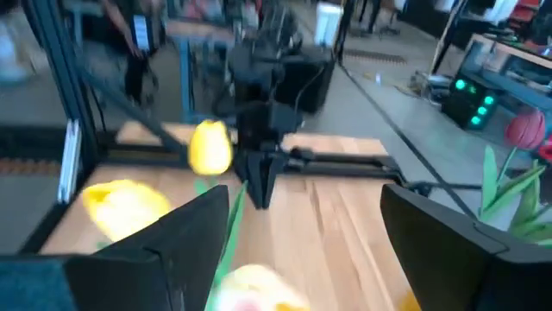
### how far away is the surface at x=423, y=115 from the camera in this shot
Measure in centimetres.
323.9 cm

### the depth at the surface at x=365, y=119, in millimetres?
2916 mm

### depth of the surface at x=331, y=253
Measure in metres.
0.524 m

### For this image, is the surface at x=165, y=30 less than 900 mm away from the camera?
no

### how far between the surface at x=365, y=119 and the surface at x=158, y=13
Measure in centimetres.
211.5 cm

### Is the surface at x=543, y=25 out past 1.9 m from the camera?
yes

